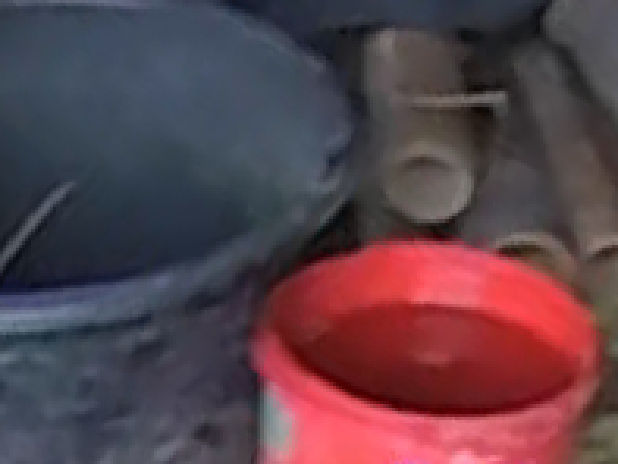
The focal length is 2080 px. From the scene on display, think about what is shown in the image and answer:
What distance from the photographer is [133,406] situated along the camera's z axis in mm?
876

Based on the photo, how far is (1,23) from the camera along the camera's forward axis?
995 mm

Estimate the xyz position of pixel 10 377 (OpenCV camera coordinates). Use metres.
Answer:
(-0.121, 0.059, 0.842)

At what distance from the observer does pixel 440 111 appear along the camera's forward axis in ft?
3.608

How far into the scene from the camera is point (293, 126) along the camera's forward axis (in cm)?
97.3

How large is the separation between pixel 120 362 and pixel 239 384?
66mm

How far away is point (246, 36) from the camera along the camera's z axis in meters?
0.972

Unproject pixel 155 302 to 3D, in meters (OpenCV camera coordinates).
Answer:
(-0.062, 0.028, 0.838)

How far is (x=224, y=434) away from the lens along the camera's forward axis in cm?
92.0

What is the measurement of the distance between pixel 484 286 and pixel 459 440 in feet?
0.386

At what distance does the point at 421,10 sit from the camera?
1.322 metres

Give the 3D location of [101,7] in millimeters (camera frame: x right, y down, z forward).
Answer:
(-99, -107, 986)

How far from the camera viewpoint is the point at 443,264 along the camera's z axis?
0.924 meters

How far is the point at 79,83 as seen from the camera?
3.288ft
